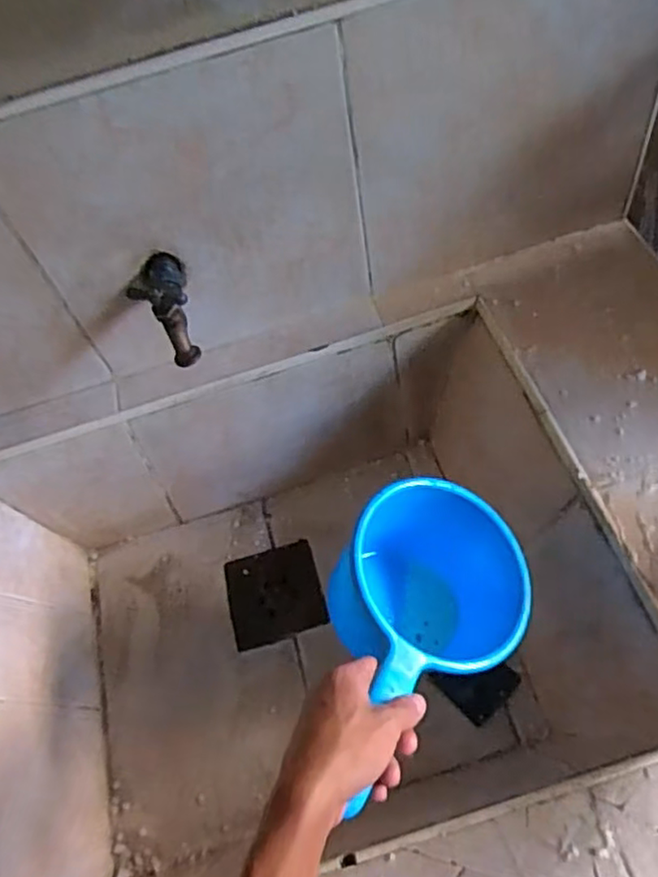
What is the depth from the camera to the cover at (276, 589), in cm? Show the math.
Opposite edges: (228, 609), (320, 584)
Physical span parallel to the image plane ≈ 10.9 cm
Span in the image = √((320 − 228)² + (609 − 584)²) = 95 px
Focal length ≈ 650 px
Depth = focal length × physical span ÷ span in the image = 650 × 10.9 ÷ 95 = 74.6 cm
